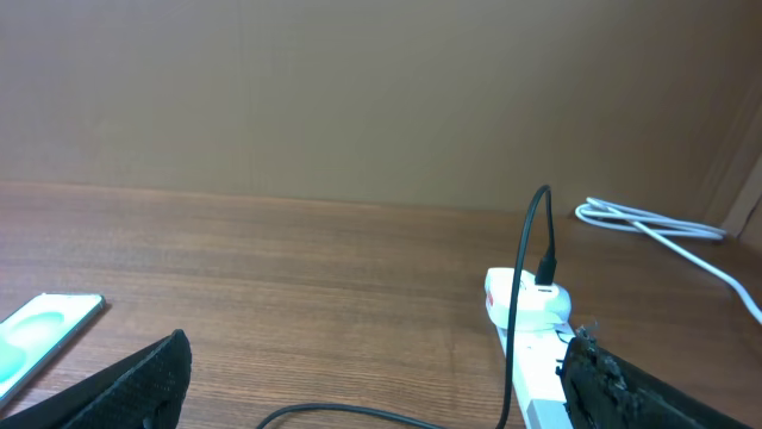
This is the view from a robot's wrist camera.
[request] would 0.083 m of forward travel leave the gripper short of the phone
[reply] yes
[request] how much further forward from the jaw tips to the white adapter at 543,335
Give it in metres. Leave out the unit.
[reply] 0.190
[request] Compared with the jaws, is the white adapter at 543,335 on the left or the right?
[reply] right
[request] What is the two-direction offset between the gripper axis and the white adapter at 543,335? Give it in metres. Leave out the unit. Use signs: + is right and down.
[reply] 0.144, 0.164
